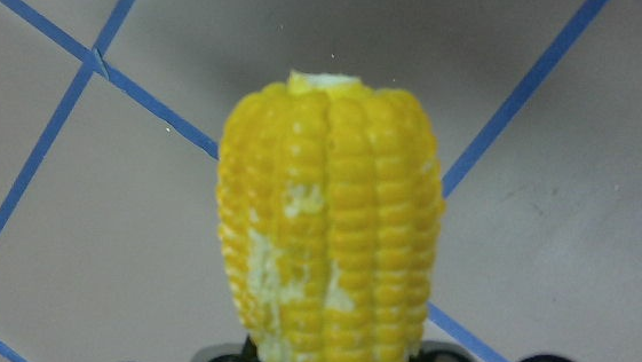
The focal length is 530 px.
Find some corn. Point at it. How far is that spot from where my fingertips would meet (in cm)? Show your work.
Where the fingertips would meet: at (320, 319), depth ≈ 16.0 cm
Corn: at (330, 204), depth ≈ 10.6 cm
Ahead = object depth - fingertip depth = 10.6 - 16.0 = -5.4 cm
Right of the fingertips ≈ -0.2 cm
Down from the fingertips ≈ -4.2 cm
Total distance = sqrt(ahead^2 + right^2 + down^2) = sqrt((-5.4)^2 + (-0.2)^2 + (-4.2)^2) = 6.8 cm
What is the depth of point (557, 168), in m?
0.325
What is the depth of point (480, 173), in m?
0.334
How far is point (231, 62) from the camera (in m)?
0.351
